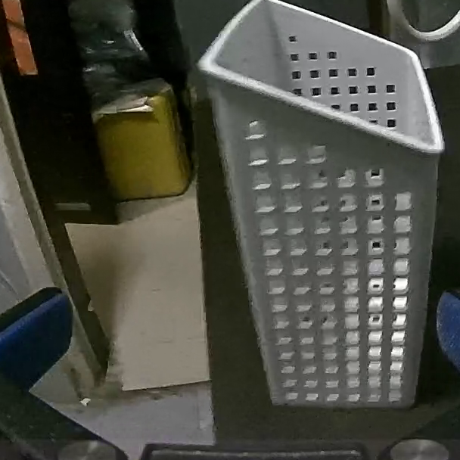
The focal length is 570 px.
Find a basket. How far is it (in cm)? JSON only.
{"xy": [324, 210], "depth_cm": 20.7}
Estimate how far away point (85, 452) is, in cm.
5.9
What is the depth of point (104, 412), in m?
1.184
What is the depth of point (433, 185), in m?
0.194
